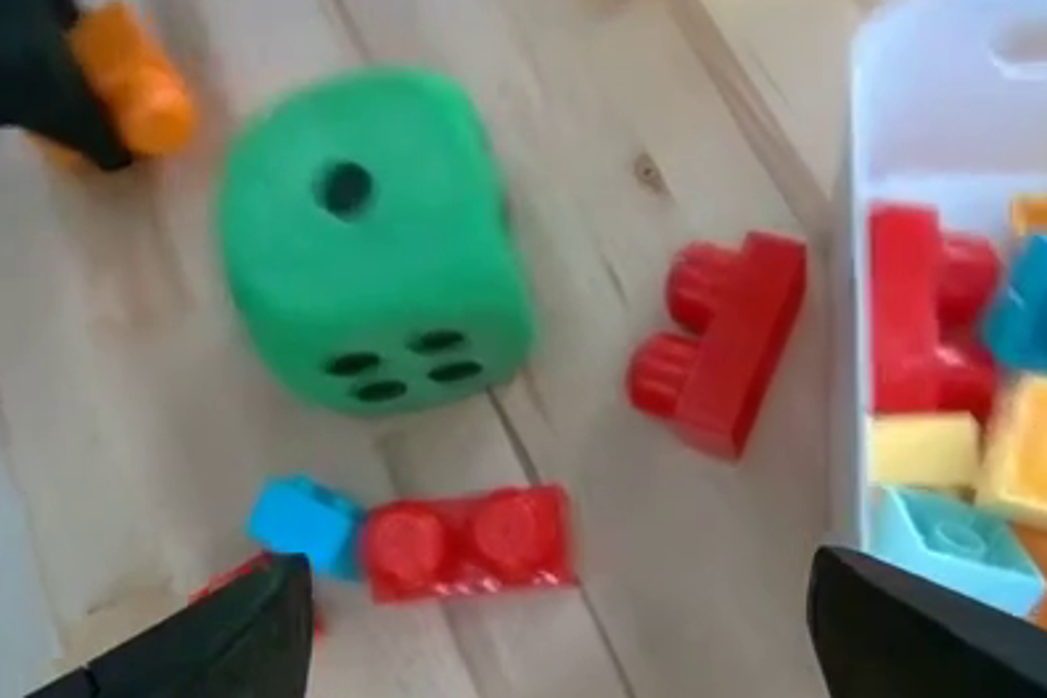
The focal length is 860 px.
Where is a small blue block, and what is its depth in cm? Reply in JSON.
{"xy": [300, 522], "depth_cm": 26.6}
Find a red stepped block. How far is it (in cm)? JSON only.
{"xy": [723, 339], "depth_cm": 25.2}
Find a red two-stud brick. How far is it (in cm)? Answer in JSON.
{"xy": [466, 540], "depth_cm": 25.3}
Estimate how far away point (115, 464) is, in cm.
31.9
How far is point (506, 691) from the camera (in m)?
0.27
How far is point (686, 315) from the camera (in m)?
0.27
